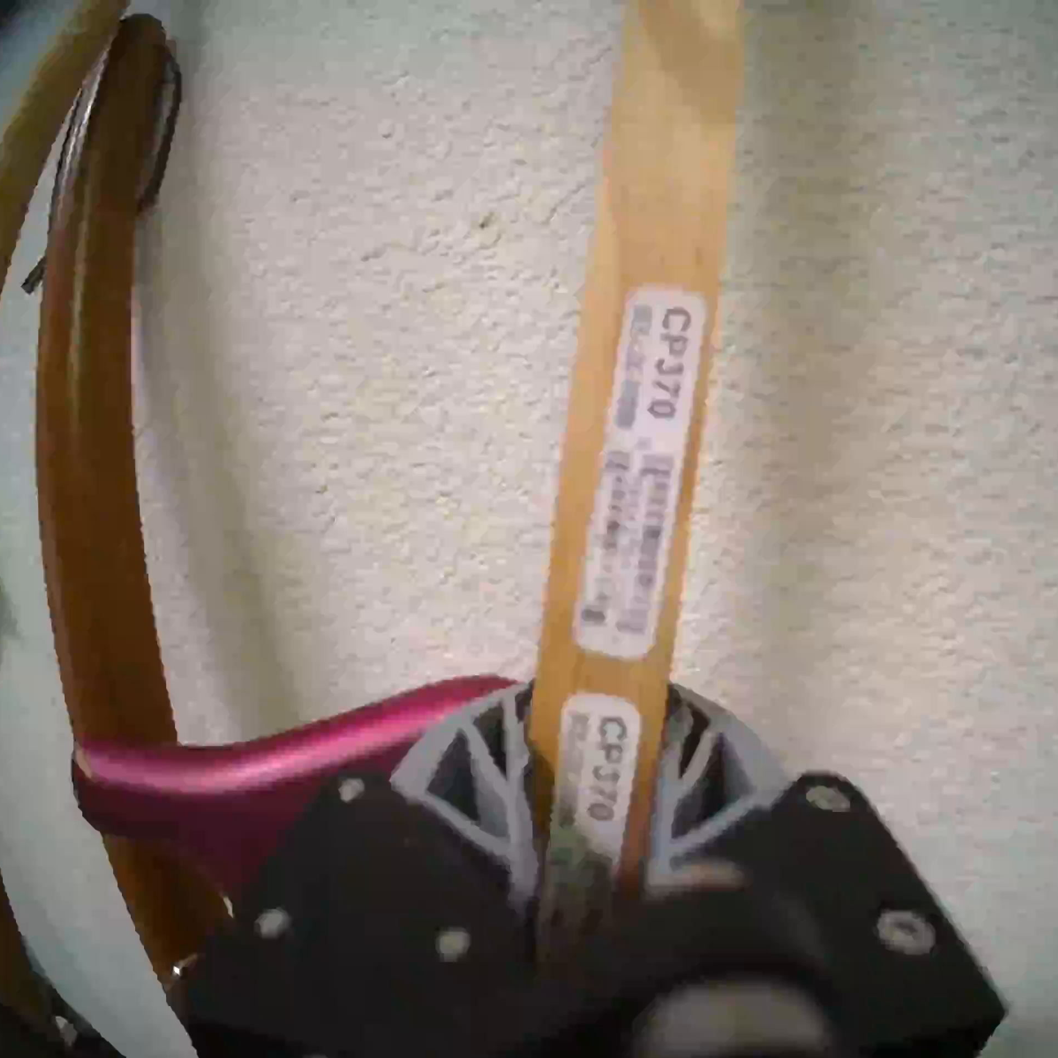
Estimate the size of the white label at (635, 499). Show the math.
Real span ≈ 5.3 cm
Endpoints: (611, 656), (668, 287)
Span in the image = √((668 - 611)² + (656 - 287)²) = 373 px
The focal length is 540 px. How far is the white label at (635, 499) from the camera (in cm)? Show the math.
Distance = focal length · real span / span in the image = 540 · 5.3 / 373 = 7.7 cm
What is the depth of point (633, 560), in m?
0.077
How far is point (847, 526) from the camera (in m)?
0.119
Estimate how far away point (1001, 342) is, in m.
0.105
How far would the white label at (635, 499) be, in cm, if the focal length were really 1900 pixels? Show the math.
Distance = focal length · real span / span in the image = 1900 · 5.3 / 373 = 27.0 cm
